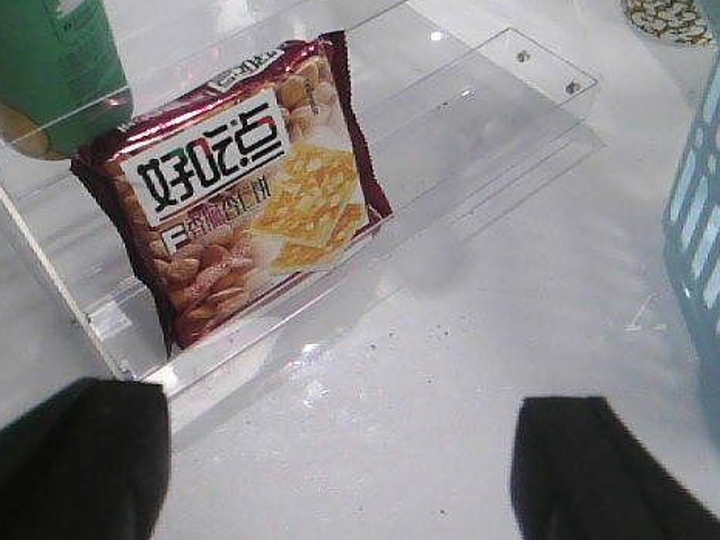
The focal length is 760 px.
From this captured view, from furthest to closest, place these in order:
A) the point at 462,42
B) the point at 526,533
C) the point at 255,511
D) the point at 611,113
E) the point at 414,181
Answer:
the point at 462,42 → the point at 611,113 → the point at 414,181 → the point at 255,511 → the point at 526,533

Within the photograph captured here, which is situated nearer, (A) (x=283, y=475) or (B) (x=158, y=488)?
(B) (x=158, y=488)

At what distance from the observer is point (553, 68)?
55.0cm

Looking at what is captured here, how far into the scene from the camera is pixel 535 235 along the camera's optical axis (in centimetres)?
45.8

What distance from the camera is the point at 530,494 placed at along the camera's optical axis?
0.335 feet

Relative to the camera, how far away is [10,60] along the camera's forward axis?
0.316m

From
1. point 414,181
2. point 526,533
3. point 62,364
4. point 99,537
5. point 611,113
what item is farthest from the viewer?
point 611,113

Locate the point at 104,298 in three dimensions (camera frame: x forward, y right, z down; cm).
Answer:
(43.7, -14.7, 1.6)

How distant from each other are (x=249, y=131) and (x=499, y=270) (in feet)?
0.566

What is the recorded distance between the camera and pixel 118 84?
357 mm

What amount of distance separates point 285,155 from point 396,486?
0.560ft

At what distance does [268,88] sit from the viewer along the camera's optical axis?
355 mm

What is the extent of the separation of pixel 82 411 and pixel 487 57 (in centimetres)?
50.8

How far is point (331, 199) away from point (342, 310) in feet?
0.213

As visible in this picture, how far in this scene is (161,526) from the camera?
358 mm

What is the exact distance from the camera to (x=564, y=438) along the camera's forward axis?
98 mm

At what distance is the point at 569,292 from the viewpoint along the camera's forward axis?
0.433 metres

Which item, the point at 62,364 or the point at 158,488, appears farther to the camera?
the point at 62,364

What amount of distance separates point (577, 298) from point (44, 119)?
0.291 m

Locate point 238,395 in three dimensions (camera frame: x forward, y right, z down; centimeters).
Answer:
(39.8, -6.4, 6.6)

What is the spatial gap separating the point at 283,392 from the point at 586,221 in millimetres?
212

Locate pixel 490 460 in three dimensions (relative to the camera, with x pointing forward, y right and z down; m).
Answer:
(0.374, 0.064, 0.094)

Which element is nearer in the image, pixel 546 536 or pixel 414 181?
pixel 546 536
